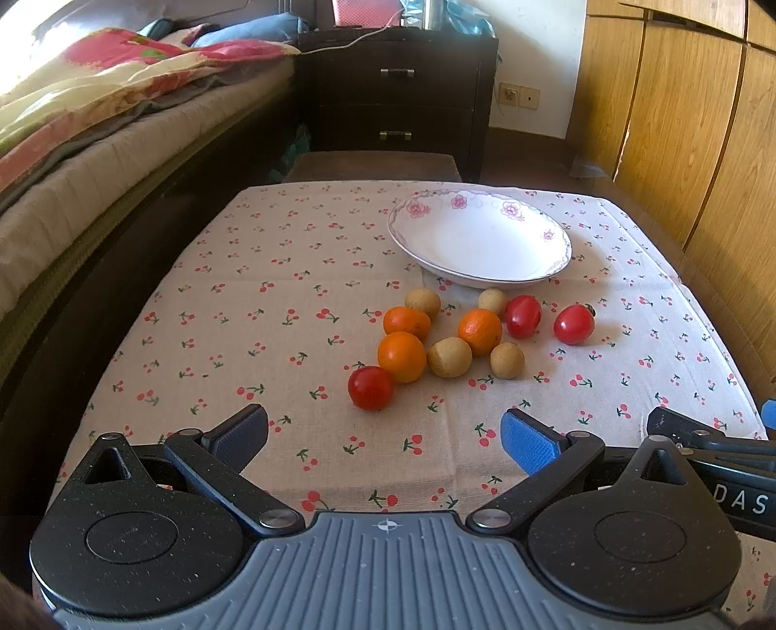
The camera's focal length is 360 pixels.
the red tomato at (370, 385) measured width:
2.8 centimeters
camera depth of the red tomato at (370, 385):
22.0 centimeters
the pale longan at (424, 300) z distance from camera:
28.0 centimeters
